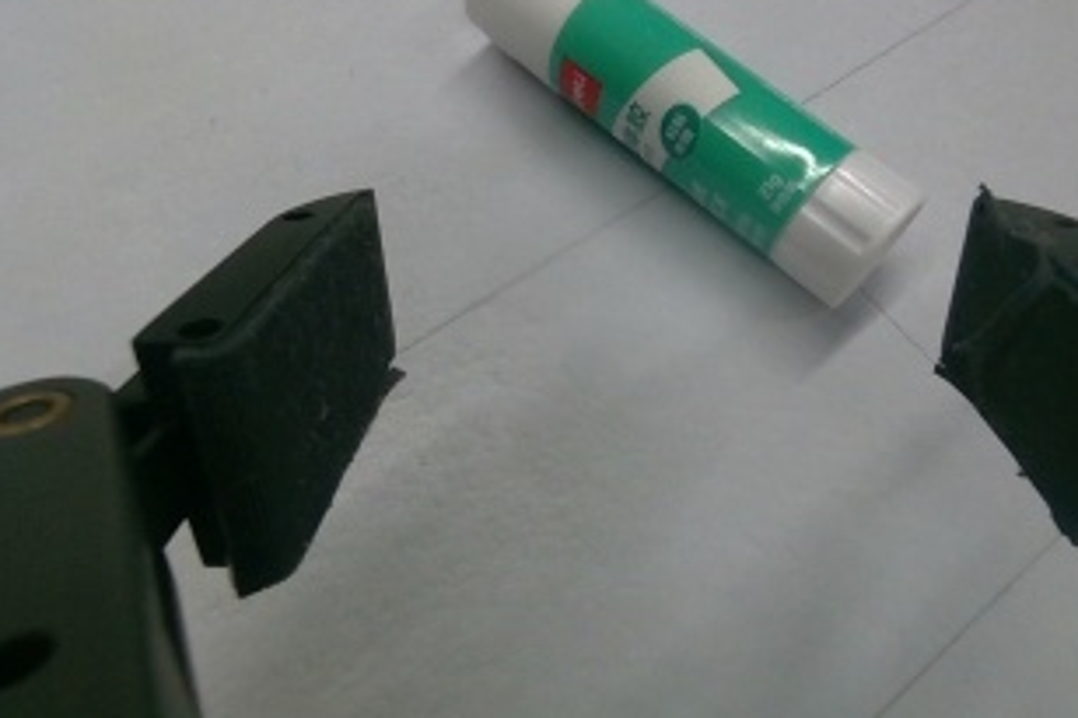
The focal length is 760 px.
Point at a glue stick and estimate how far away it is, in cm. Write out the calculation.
Pixel: (803, 194)
Endpoints: (640, 155), (720, 53)
Span in the image = sqrt((720 - 640)^2 + (155 - 53)^2) = 130 px
Physical span: about 2.3 cm
Distance from the camera = focal length * physical span / span in the image = 760 * 2.3 / 130 = 13.4 cm
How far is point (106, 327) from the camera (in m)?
0.136
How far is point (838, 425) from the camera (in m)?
0.132
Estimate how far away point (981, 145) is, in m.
0.159
